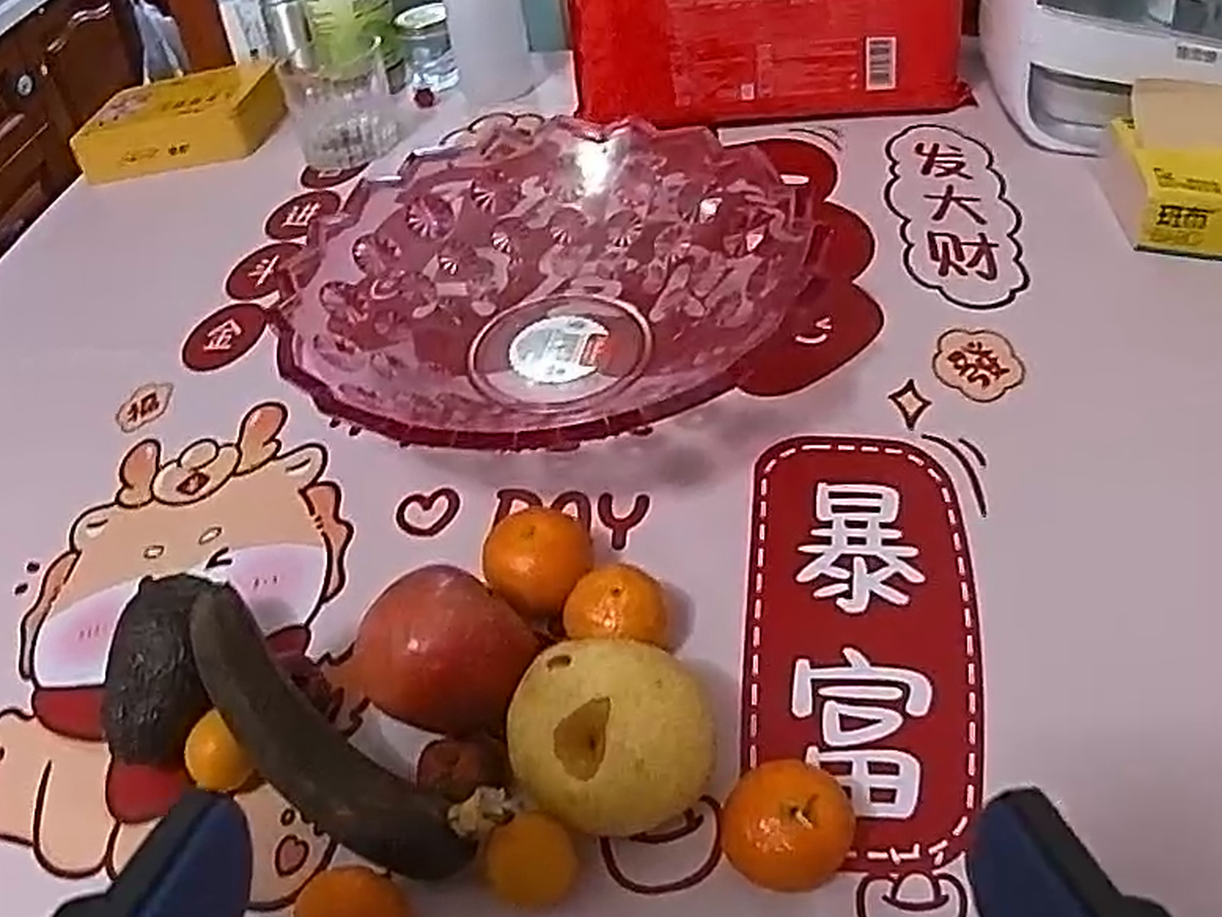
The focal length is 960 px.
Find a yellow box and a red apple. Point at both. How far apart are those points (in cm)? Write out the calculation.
Yellow box: pixel (1189, 194), depth ≈ 48.5 cm
Red apple: pixel (447, 655), depth ≈ 32.5 cm
Difference in the image plane ≈ 47.8 cm
Depth difference = 48.5 - 32.5 = 16.0 cm
Straight-line distance = √(difference in the image plane² + depth difference²) = √(47.8² + 16.0²) = 50.4 cm
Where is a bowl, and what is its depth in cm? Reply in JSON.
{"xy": [551, 279], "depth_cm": 54.6}
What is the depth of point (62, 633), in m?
0.416
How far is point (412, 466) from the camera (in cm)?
46.3
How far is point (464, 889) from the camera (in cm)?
32.6
